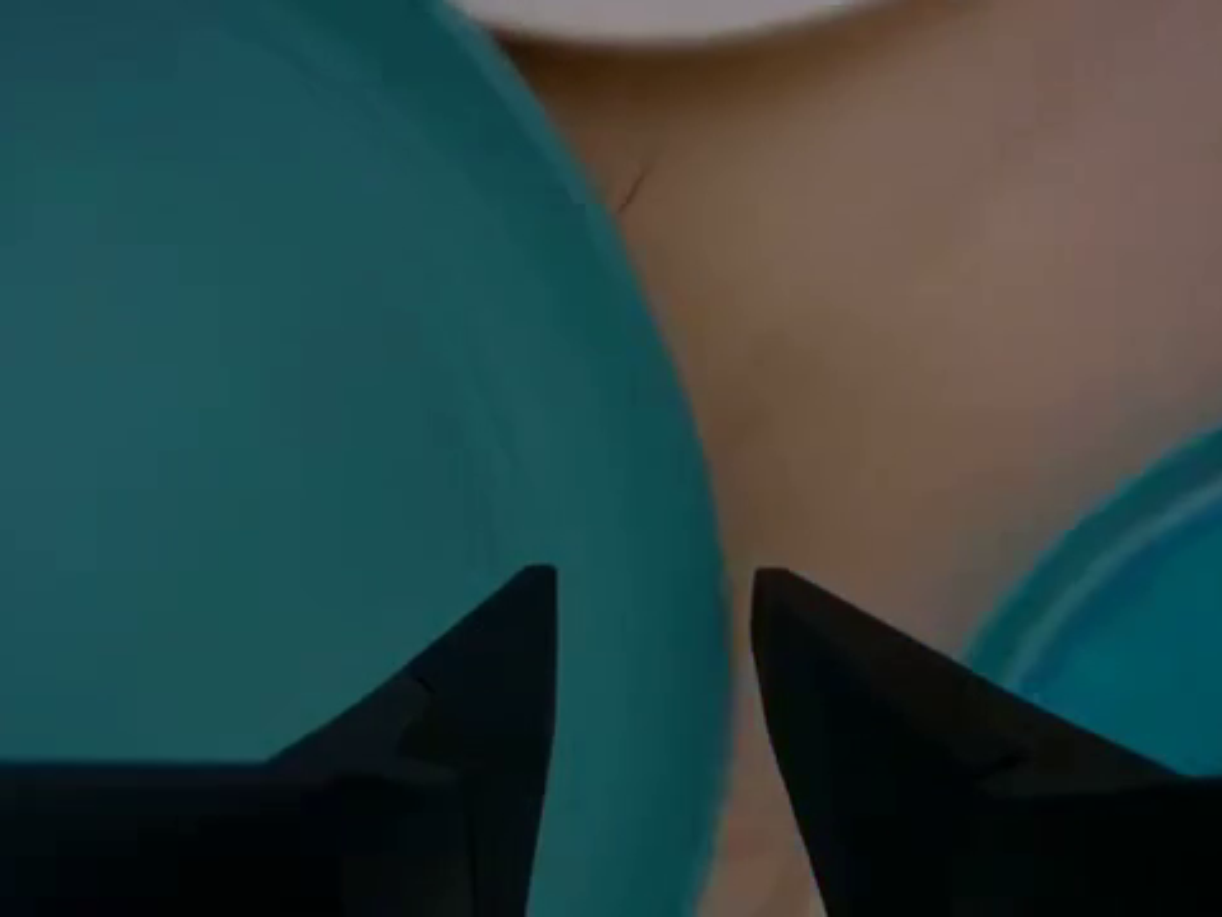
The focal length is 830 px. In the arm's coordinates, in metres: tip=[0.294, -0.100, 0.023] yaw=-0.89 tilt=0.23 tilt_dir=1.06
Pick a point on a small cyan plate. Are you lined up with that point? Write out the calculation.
Small cyan plate: at (1197, 587)
Spot straight below the gripper: (668, 559)
Error right in the picture ≈ 0.084 m
Error up in the picture ≈ -0.004 m
Picture right, in the arm's axes = (cos(yaw), sin(yaw)) = (cos(-0.89), sin(-0.89)) = (0.629, -0.777)
Picture up, in the arm's axes = (-sin(yaw), cos(yaw)) = (0.777, 0.629)
Move = error right * picture right + error up * picture up = 0.084 * (0.629, -0.777) + (-0.004) * (0.777, 0.629) = (0.050, -0.068) m
Target = tip + move = (0.294, -0.100) + (0.050, -0.068) = (0.344, -0.168) m
Length of the move = sqrt(0.050^2 + (-0.068)^2) = 0.084 m
Lined up (within 0.02 m)? 0.084 >= 0.02, so no
